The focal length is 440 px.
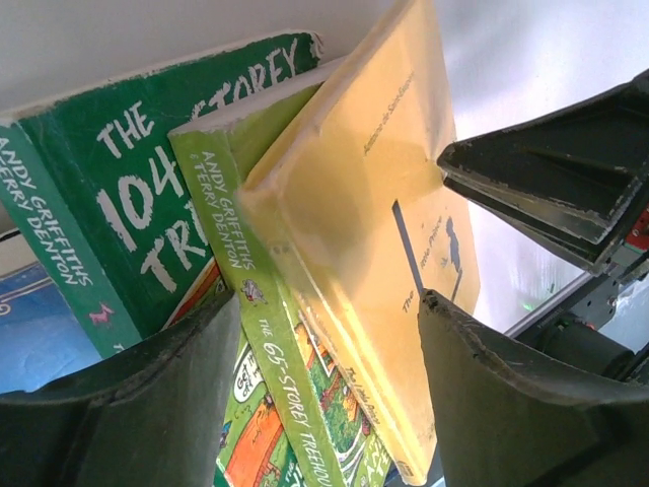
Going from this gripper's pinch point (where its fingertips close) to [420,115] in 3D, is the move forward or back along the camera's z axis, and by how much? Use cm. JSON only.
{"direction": "forward", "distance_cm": 4.1}

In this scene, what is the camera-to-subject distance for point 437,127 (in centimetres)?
20.9

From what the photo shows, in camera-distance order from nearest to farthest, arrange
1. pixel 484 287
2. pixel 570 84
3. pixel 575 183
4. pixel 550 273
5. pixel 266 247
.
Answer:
pixel 266 247 < pixel 575 183 < pixel 570 84 < pixel 484 287 < pixel 550 273

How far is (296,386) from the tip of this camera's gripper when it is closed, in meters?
0.036

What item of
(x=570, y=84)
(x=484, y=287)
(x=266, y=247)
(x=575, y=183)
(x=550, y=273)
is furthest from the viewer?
(x=550, y=273)

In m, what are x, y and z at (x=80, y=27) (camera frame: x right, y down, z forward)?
(-0.091, -0.080, 0.162)

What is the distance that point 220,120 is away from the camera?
0.120 m

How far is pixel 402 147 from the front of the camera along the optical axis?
17.6cm

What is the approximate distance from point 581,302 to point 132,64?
0.436m

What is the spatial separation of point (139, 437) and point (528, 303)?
391mm

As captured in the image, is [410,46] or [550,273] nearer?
[410,46]

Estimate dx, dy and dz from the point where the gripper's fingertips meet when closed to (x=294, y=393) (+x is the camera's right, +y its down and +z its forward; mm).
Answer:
(-12, 36, 10)

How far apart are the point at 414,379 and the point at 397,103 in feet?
0.387

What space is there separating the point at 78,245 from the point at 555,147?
0.175m

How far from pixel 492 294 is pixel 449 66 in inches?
7.65

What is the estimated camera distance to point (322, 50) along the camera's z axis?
0.206m

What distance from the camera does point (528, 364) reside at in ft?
0.265

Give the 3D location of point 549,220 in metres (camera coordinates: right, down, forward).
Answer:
(0.093, -0.009, 0.177)

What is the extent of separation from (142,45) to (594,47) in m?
0.303

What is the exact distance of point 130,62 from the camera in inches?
6.85

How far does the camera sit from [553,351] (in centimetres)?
38.9

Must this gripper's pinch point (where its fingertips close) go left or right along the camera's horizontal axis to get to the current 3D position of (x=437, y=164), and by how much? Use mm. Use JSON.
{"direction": "right", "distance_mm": 53}

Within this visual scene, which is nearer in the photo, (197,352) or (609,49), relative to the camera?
(197,352)

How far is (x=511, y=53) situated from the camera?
0.883 feet

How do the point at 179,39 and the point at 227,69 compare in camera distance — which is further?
the point at 179,39

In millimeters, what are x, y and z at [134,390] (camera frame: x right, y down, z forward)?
(-31, 24, 71)

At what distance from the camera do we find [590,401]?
0.161ft
